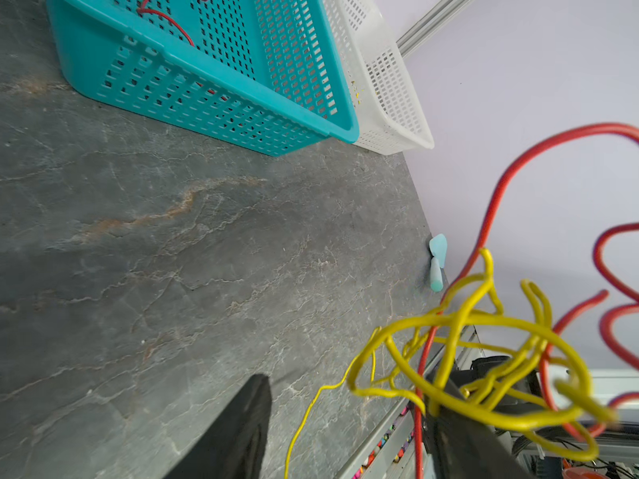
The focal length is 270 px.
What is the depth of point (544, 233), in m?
0.626
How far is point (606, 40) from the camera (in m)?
0.553
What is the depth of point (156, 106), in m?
0.218
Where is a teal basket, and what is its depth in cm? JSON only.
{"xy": [254, 88], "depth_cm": 19.4}
